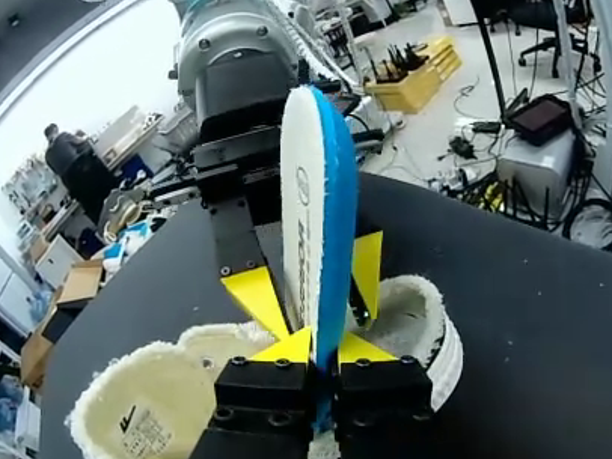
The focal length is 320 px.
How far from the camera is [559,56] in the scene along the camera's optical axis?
1.490 meters

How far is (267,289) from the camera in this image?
12.6 centimetres

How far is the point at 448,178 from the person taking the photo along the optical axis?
52.66 inches

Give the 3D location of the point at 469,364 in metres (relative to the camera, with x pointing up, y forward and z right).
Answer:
(-0.082, 0.159, 0.096)

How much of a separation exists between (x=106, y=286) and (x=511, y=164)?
112.5 centimetres

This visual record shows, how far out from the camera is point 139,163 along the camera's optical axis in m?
3.739

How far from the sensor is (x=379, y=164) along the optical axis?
1778 mm

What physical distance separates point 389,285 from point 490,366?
8.1cm

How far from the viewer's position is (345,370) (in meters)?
0.081

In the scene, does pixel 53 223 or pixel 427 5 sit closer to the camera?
pixel 53 223

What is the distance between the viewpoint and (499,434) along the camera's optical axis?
120 millimetres

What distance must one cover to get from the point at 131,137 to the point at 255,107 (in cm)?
441.2

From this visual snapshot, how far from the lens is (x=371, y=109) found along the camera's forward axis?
1764 mm

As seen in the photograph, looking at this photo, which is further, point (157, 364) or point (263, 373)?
point (157, 364)

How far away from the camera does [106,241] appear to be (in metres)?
1.294

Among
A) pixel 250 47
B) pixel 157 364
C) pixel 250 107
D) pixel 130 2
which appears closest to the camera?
pixel 157 364

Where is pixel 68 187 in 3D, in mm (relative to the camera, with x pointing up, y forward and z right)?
(376, 2471, -2340)

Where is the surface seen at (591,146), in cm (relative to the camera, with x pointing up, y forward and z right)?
(26.7, 71.9, 95.4)

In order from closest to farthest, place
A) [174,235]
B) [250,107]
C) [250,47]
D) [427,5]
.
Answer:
1. [250,107]
2. [250,47]
3. [174,235]
4. [427,5]

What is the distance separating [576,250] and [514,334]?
78 millimetres

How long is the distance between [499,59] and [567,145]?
6.103 feet

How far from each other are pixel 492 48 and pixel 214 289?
1.584 metres

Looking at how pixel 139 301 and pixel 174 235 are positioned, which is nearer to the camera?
pixel 139 301
